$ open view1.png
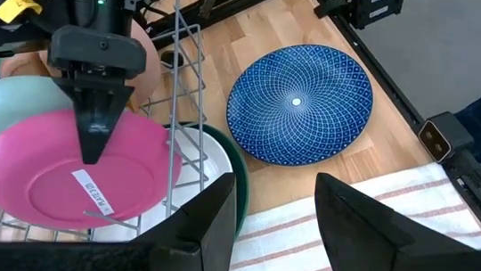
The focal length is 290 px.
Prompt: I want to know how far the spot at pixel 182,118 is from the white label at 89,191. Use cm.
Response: 24.9 centimetres.

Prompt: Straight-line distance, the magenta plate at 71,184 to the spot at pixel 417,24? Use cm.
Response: 151.2 centimetres.

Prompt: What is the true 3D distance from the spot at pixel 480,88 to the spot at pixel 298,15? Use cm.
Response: 94.9 centimetres.

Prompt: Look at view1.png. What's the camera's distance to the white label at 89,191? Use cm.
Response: 28.3 centimetres.

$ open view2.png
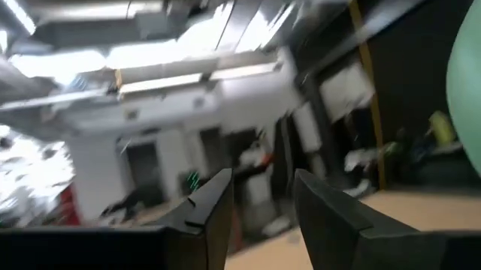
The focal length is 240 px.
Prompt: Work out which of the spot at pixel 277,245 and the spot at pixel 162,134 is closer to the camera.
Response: The spot at pixel 277,245.

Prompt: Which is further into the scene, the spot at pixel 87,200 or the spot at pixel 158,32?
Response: The spot at pixel 87,200.

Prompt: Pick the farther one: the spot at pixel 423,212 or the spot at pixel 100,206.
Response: The spot at pixel 100,206.

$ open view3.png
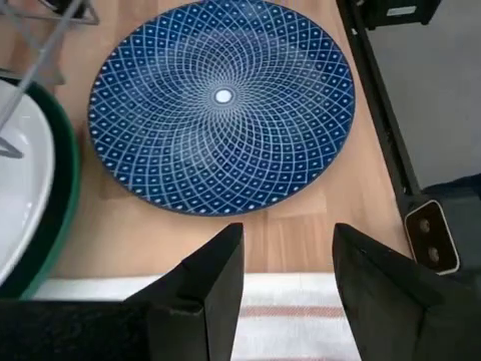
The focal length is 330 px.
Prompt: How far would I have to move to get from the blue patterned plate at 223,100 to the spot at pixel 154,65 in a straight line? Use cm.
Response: 7.3 centimetres.

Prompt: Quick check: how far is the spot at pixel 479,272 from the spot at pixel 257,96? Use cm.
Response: 19.6 centimetres.

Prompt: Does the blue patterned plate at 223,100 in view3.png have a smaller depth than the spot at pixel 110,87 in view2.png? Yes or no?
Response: Yes.

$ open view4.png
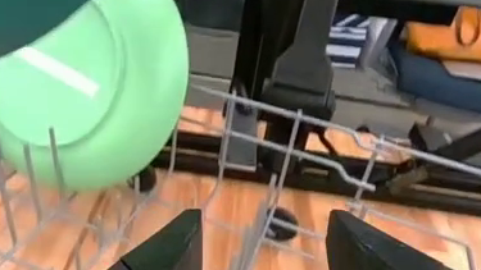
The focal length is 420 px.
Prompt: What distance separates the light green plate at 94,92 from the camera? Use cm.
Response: 31.3 centimetres.

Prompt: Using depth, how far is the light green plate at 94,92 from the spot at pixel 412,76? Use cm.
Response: 131.7 centimetres.

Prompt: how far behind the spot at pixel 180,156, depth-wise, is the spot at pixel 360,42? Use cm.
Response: 145.6 centimetres.

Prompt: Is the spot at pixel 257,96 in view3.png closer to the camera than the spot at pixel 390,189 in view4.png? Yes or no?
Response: Yes.

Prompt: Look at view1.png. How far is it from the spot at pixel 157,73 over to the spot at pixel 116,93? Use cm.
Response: 21.3 centimetres.

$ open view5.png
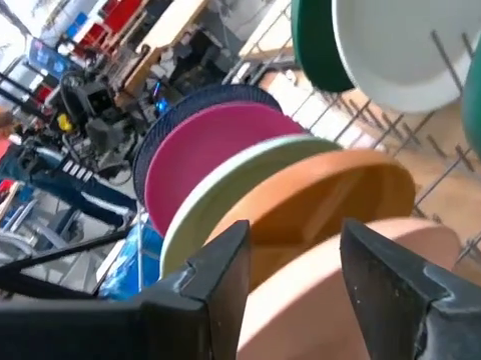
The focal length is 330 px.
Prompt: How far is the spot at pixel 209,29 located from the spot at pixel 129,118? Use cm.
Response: 190.7 centimetres.

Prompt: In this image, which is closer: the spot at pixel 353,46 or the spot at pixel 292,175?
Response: The spot at pixel 292,175.

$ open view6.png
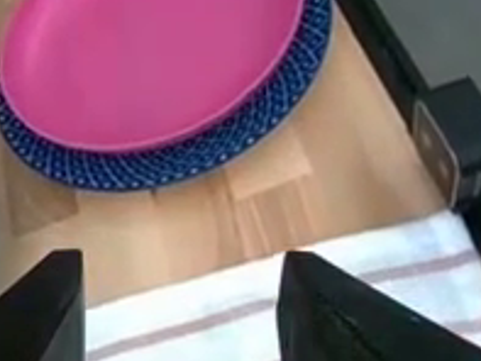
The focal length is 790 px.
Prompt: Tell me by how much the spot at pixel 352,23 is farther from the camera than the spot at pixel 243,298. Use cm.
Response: 8.2 centimetres.

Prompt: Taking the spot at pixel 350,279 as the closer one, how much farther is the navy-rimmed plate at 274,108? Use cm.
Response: 34.1 centimetres.

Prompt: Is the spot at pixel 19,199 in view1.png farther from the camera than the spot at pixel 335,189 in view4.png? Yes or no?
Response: No.

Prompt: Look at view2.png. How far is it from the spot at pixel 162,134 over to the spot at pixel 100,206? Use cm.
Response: 144.4 centimetres.

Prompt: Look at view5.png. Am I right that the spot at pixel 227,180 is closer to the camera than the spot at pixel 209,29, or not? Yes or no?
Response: Yes.

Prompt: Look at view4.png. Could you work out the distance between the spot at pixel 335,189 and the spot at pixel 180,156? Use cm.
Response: 21.1 centimetres.

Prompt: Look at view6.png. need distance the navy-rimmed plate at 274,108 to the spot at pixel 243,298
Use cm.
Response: 10.5 centimetres.

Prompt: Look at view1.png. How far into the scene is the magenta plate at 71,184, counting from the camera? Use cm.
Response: 26.9 centimetres.

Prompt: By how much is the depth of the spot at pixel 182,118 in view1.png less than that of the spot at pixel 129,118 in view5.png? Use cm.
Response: 14.5 centimetres.

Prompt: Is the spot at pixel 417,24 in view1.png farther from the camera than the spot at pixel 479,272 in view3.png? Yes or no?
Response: Yes.

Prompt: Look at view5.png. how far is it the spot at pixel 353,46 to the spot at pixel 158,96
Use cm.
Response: 275.0 centimetres.

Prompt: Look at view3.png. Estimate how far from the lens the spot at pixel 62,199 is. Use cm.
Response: 22.0 centimetres.

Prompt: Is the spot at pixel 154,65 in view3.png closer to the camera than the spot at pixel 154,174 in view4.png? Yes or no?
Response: Yes.

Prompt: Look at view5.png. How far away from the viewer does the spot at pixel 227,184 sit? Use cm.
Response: 22.1 centimetres.

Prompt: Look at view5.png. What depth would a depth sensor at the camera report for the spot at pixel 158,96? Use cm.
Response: 283.2 centimetres.

